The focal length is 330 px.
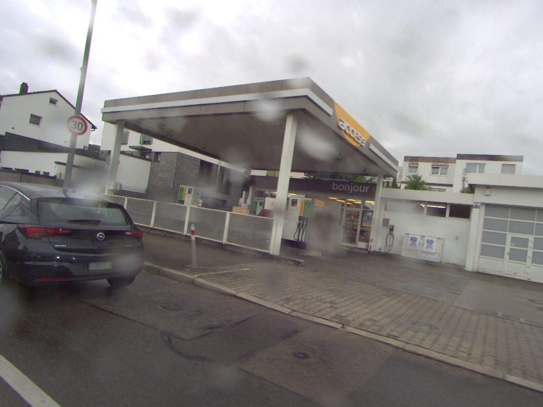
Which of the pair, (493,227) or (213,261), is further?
(493,227)

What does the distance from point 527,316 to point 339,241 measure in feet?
42.0

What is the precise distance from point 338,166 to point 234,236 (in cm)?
909

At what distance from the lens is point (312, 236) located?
43.2 feet

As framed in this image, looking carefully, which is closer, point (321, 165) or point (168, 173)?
point (321, 165)

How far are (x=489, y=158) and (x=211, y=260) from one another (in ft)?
119

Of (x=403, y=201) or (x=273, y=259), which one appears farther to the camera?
(x=403, y=201)

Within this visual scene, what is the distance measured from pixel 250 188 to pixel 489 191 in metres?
14.6

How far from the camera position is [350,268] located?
10897 millimetres

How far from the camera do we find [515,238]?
47.8ft

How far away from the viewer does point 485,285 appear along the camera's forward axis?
11.1 meters

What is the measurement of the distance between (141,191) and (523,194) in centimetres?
2449

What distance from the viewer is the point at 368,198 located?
1896 cm

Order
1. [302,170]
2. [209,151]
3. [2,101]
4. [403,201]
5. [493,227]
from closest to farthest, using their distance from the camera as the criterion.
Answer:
[493,227]
[403,201]
[209,151]
[302,170]
[2,101]

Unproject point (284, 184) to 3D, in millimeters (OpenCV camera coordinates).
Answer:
(408, -559, 10188)

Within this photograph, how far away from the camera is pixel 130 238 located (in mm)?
4727

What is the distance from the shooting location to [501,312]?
7068mm

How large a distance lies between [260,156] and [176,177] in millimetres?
8847

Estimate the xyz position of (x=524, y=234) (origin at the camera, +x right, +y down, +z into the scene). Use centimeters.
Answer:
(1145, 133, 1438)

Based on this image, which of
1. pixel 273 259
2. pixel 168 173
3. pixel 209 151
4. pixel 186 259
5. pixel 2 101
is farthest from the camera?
pixel 2 101

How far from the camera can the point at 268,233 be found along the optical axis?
10.1 meters

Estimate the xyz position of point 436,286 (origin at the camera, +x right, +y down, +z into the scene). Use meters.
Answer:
(4.83, 2.32, 9.43)

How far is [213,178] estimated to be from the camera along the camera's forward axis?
2827 centimetres
